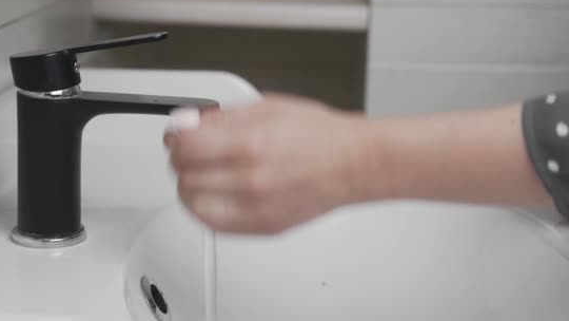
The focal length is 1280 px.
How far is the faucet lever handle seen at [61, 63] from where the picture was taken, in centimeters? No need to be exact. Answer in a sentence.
The faucet lever handle seen at [61, 63] sits 84 centimeters from the camera.
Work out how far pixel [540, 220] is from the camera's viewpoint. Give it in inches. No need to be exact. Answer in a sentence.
Along the camera's viewing axis, pixel [540, 220] is 36 inches out.
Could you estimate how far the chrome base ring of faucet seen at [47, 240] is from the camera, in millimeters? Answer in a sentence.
In this image, the depth of the chrome base ring of faucet seen at [47, 240] is roughly 868 millimeters.
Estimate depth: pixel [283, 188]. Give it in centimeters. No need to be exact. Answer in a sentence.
From where the picture was taken, pixel [283, 188] is about 67 centimeters away.
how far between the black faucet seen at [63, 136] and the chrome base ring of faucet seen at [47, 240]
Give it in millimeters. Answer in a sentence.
A string stretched from the black faucet seen at [63, 136] to the chrome base ring of faucet seen at [47, 240] would measure 73 millimeters.
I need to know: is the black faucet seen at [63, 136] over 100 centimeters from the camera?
nope
